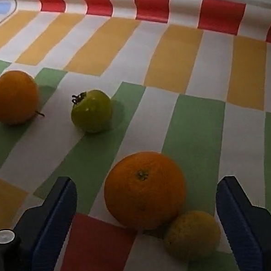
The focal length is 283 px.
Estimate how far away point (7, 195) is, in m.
0.15
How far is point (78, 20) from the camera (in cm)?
31.4
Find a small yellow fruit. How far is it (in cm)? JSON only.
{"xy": [192, 235], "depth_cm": 11.9}
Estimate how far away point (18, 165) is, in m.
0.17
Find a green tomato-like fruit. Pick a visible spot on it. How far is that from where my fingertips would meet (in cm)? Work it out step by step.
Where the fingertips would meet: pixel (148, 182), depth ≈ 12.9 cm
Green tomato-like fruit: pixel (90, 111), depth ≈ 17.9 cm
Forward = object depth - fingertip depth = 17.9 - 12.9 = 5.0 cm
Right of the fingertips ≈ -3.6 cm
Down from the fingertips ≈ -3.2 cm
Total distance = √(forward² + right² + down²) = √(5.0² + (-3.6)² + (-3.2)²) = 6.9 cm
